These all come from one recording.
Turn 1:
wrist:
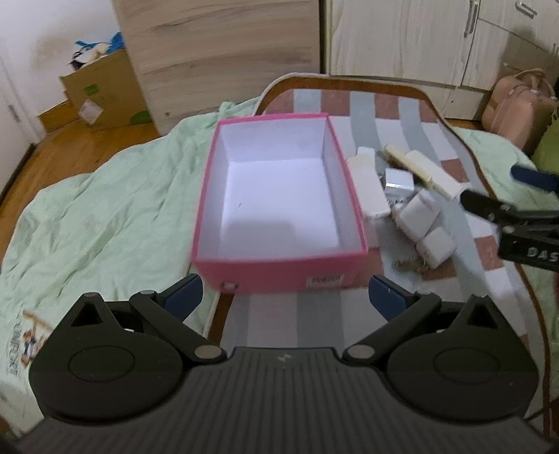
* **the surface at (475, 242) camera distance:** 37.7 cm
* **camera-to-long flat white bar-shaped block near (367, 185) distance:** 45.1 cm
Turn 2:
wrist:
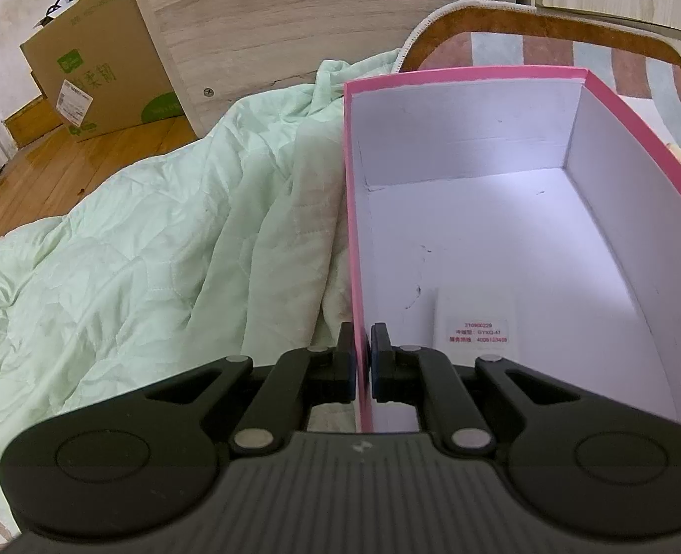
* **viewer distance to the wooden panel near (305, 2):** 32.4 cm
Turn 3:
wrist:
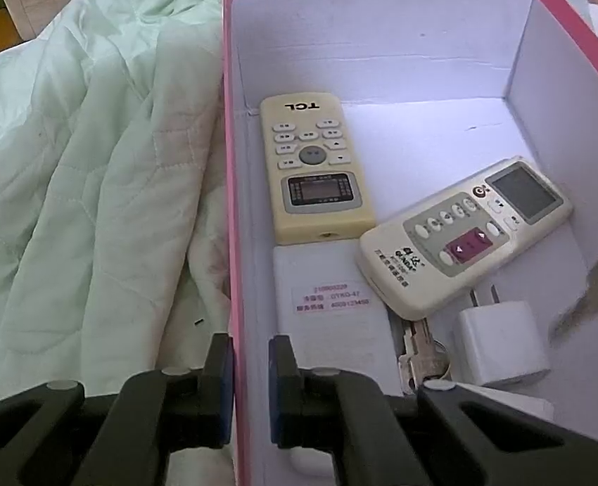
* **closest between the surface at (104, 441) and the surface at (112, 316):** the surface at (104, 441)
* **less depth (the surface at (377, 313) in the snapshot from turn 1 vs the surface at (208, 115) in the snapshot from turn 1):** the surface at (377, 313) in the snapshot from turn 1
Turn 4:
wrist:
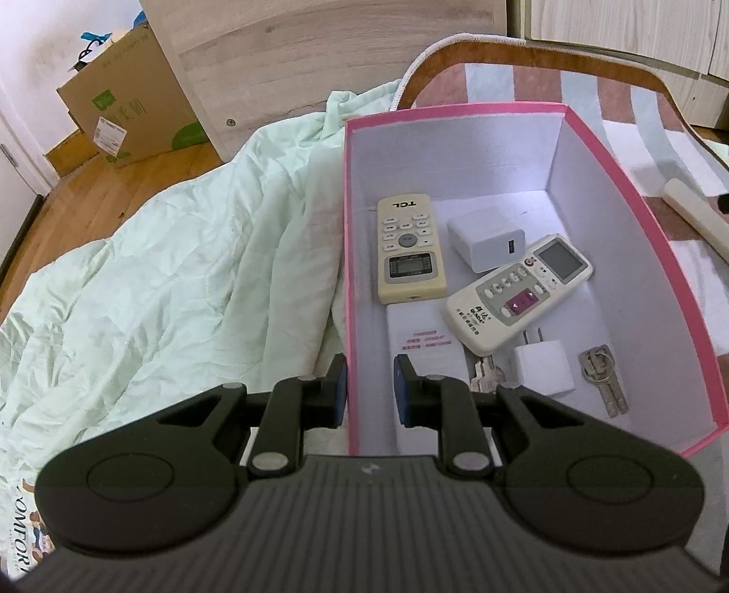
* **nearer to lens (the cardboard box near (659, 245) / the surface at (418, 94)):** the cardboard box near (659, 245)
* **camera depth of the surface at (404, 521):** 4.7 cm
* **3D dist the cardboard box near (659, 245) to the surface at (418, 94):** 32.5 cm
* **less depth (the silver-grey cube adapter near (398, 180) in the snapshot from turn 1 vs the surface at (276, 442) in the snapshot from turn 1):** the surface at (276, 442) in the snapshot from turn 1
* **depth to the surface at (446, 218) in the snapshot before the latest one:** 27.0 cm
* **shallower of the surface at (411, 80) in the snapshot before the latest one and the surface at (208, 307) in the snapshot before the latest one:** the surface at (208, 307) in the snapshot before the latest one
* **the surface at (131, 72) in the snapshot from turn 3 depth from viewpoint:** 37.7 cm
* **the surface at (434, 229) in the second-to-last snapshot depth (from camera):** 26.5 cm
